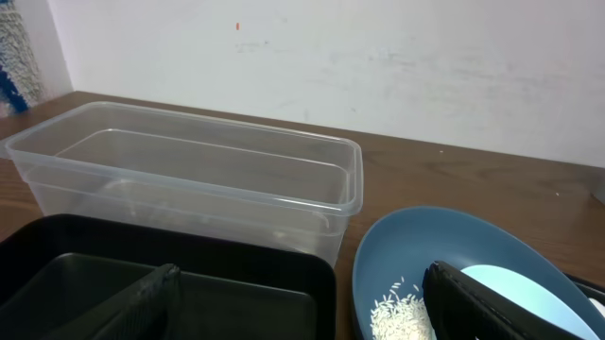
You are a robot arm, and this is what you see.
the shallow black tray located at (259,289) lateral displacement (cm) ... 4 left
up-down alignment to the shallow black tray located at (259,289), tool frame (cm) ... 15 down
